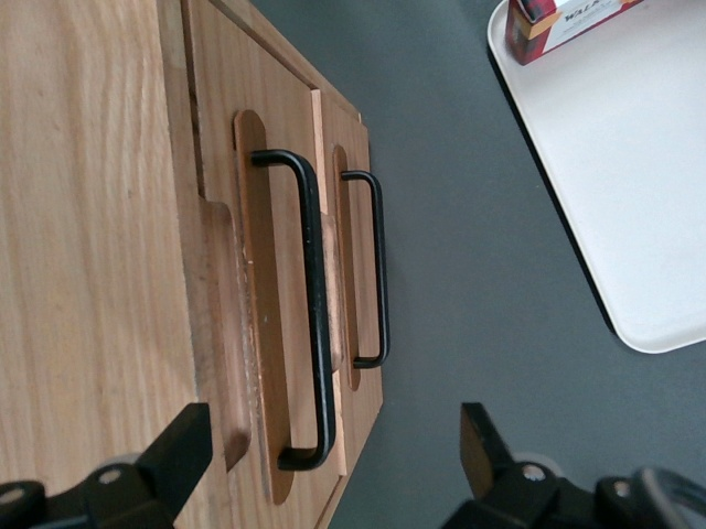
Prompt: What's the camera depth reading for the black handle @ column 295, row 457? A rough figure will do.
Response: 23cm

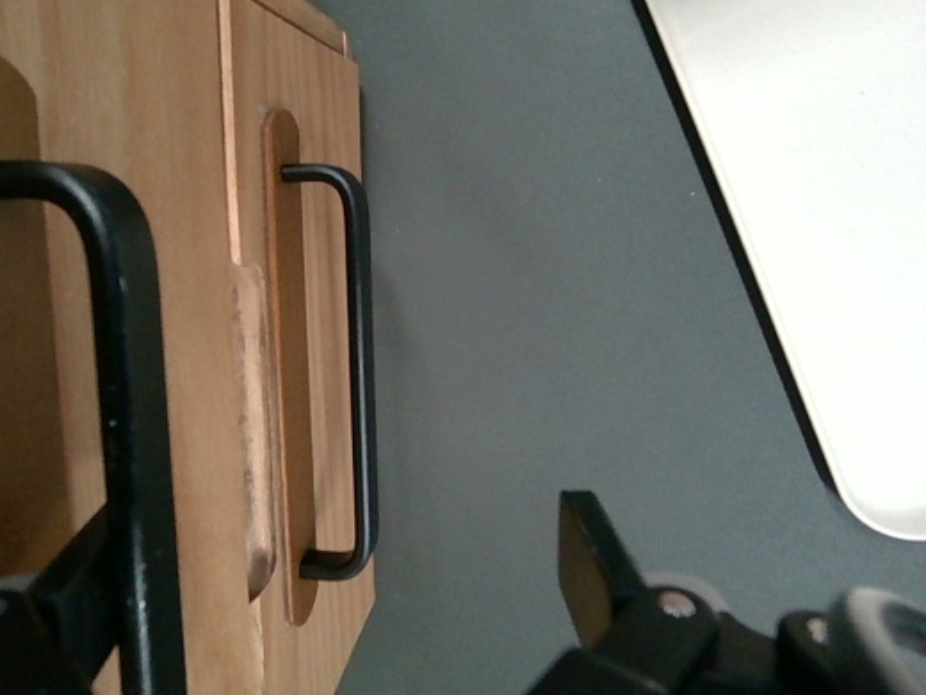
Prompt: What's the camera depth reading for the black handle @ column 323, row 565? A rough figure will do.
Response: 28cm

